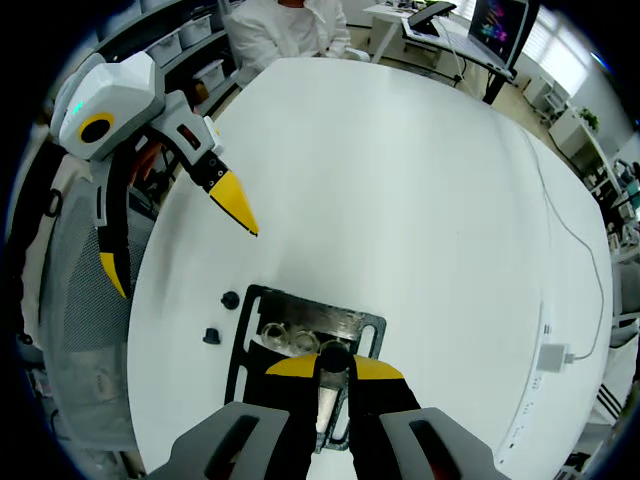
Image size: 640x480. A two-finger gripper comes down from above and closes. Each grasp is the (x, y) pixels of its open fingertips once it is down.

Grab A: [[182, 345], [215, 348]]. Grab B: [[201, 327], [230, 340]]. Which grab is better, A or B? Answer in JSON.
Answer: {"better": "B", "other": "slips"}

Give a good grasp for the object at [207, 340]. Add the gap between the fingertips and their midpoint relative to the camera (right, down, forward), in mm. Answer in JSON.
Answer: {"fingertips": [[200, 319], [229, 353]], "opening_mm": 48, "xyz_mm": [-119, 84, 184]}

